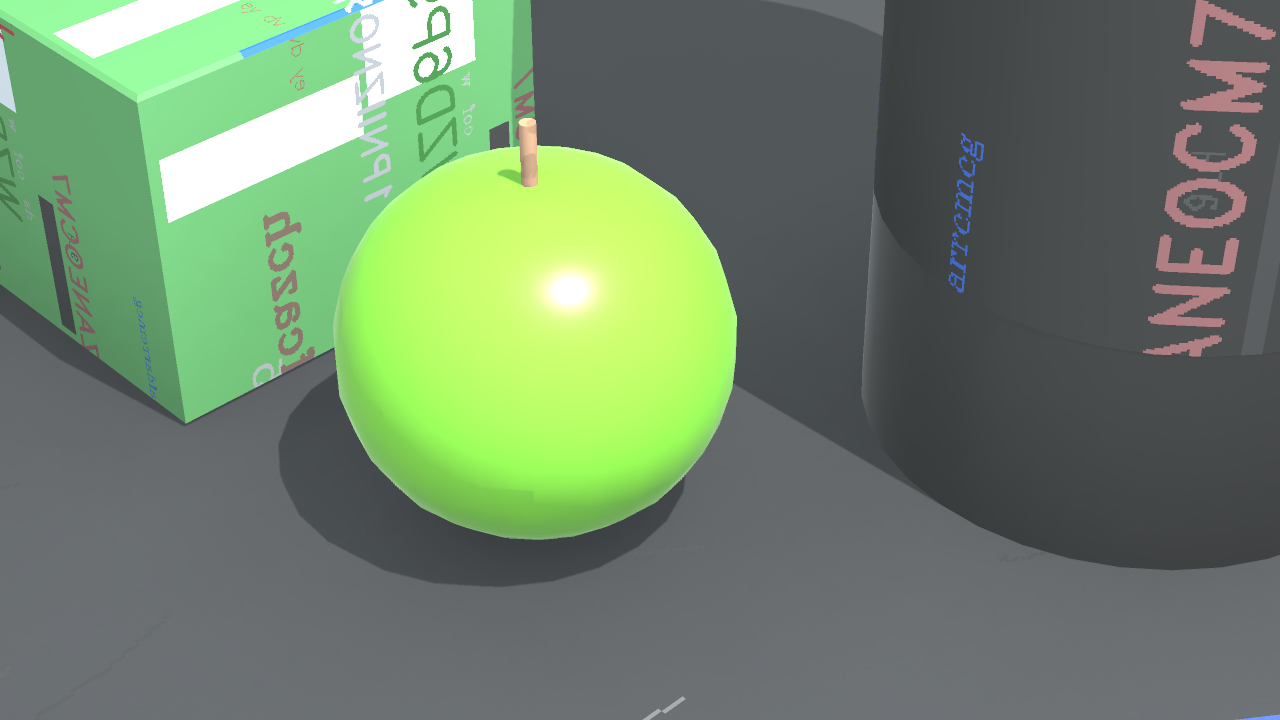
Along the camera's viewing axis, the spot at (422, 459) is 33.2 cm out.
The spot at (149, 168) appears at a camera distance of 35.2 cm.
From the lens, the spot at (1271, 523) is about 34.9 cm away.
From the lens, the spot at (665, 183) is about 44.2 cm away.
